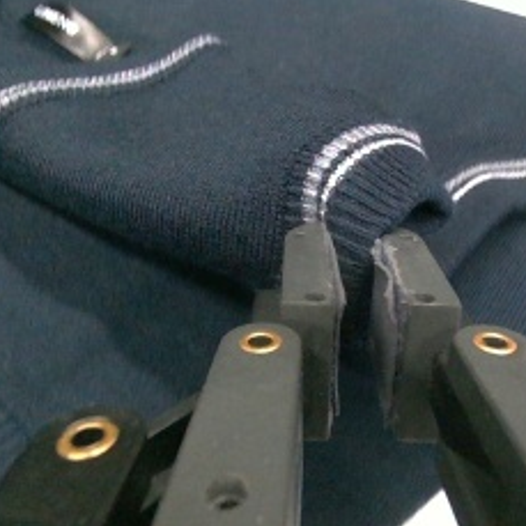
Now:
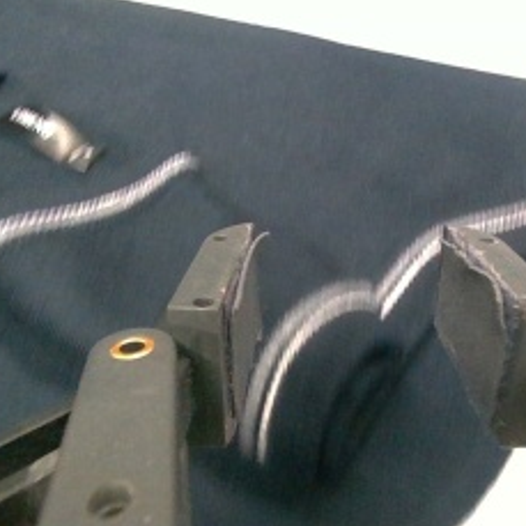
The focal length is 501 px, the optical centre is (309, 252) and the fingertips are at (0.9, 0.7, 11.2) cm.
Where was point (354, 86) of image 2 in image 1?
[398, 21]
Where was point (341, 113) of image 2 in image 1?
[382, 47]
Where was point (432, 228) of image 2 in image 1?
[473, 168]
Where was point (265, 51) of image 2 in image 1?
out of view
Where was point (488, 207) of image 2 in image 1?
out of view
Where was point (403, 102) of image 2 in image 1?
[446, 42]
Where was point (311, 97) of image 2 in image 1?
[351, 29]
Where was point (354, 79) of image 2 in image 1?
[398, 14]
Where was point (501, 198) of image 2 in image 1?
out of view
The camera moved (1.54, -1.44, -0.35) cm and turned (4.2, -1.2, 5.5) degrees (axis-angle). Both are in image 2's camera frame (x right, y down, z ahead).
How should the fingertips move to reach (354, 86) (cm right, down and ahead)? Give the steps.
Match in image 1: (398, 21)
Lens distortion: small
With the camera's turn undone = (398, 21) rotated by (-4.2, 1.2, -5.5) degrees = (386, 56)
Shift in x = 386 − 354 = 32 px
Pixels from centre = 386 − 309 = 77 px
Depth = (focal length × move right − pixels from centre × move ahead) / shift = (501 × 1.54 − 77 × (-0.35)) / 32 = (771.54 − (-26.95)) / 32 = 798.49 / 32 = 25.0 cm
Right of the camera = (x − centre x) × depth / focal length = (354 − 309) × 25.0 / 501 = 2.2 cm
Down from the camera = (y − centre y) × depth / focal length = (86 − 252) × 25.0 / 501 = -8.3 cm
Offset = (right, down, depth) − fingertips = (2.2, -8.3, 25.0) − (0.9, 0.7, 11.2) = (1.3, -9.0, 13.8) cm
If I closed now, would that point be between the fingertips? no
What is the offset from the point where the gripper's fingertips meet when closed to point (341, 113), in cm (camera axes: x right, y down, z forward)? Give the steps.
Match in image 1: (382, 47)
Lens distortion: small
With the camera's turn undone = (382, 47) rotated by (-4.2, 1.2, -5.5) degrees = (373, 82)
Shift in x = 373 − 341 = 32 px
Pixels from centre = 373 − 309 = 64 px
Depth = (focal length × move right − pixels from centre × move ahead) / shift = (501 × 1.54 − 64 × (-0.35)) / 32 = (771.54 − (-22.4)) / 32 = 793.94 / 32 = 24.8 cm
Right of the camera = (x − centre x) × depth / focal length = (341 − 309) × 24.8 / 501 = 1.6 cm
Down from the camera = (y − centre y) × depth / focal length = (113 − 252) × 24.8 / 501 = -6.9 cm
Offset = (right, down, depth) − fingertips = (1.6, -6.9, 24.8) − (0.9, 0.7, 11.2) = (0.7, -7.6, 13.6) cm
If I closed now, would that point be between the fingertips? no
